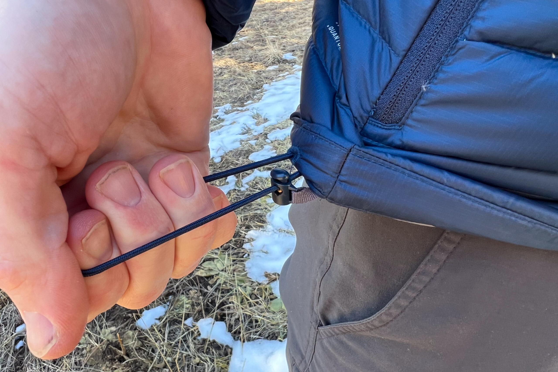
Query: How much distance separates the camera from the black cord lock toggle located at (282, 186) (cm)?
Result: Around 17.4 cm.
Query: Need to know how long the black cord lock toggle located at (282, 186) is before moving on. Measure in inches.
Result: Looks like 0.6 in.
